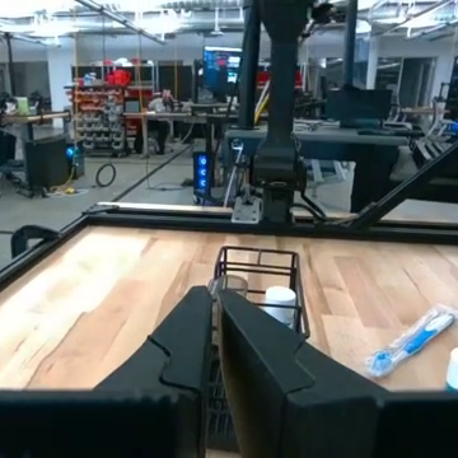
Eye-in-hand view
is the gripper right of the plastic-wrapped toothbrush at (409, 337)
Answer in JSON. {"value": false}
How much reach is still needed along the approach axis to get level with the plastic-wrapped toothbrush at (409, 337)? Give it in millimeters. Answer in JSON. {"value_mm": 261}
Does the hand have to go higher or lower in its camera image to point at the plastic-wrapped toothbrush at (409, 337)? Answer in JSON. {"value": "down"}
